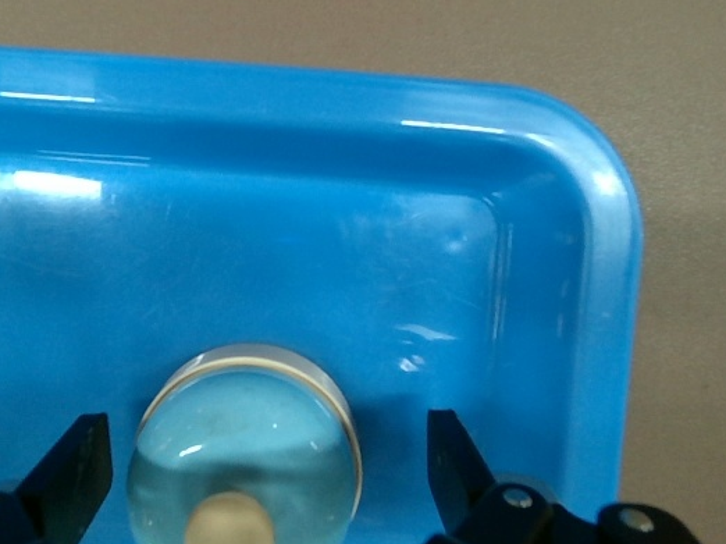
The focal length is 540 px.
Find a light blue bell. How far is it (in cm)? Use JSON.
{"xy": [246, 444], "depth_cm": 12.4}
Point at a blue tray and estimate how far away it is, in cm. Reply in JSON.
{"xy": [273, 209], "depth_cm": 15.5}
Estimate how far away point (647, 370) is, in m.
0.159
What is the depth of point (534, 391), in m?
0.141
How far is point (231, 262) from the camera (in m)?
0.156
